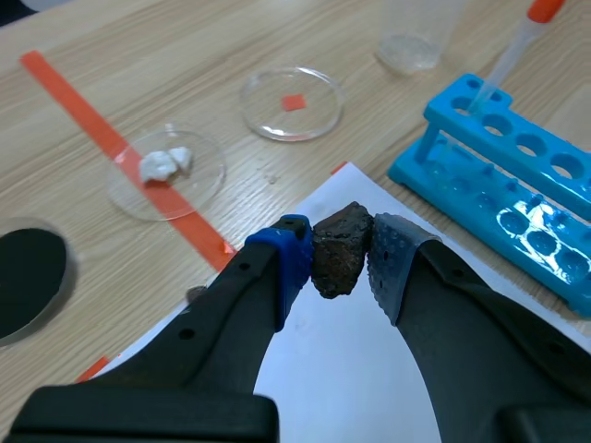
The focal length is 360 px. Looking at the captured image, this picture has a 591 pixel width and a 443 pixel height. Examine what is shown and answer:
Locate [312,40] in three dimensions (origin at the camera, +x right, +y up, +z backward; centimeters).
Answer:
(1.4, 19.8, -37.9)

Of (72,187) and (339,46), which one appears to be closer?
(72,187)

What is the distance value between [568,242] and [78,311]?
321 millimetres

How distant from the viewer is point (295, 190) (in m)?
0.28

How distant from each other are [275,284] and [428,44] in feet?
1.03

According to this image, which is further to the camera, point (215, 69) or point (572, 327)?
point (215, 69)

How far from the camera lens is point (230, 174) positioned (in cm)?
28.6

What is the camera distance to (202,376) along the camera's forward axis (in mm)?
68

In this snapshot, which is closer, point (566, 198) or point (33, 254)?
point (566, 198)

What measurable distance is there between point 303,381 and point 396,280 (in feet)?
0.38

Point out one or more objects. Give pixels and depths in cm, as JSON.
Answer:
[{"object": "mineral", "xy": [341, 250], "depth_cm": 13.6}, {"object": "black dish", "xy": [23, 278], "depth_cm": 23.6}]

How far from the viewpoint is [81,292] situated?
0.772ft

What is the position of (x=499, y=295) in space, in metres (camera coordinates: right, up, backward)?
(0.048, -0.016, -0.087)

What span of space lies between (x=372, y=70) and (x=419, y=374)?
280mm

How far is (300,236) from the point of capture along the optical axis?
0.426ft

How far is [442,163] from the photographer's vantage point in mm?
276

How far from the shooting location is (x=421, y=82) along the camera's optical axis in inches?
13.66

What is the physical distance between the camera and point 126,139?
304 millimetres
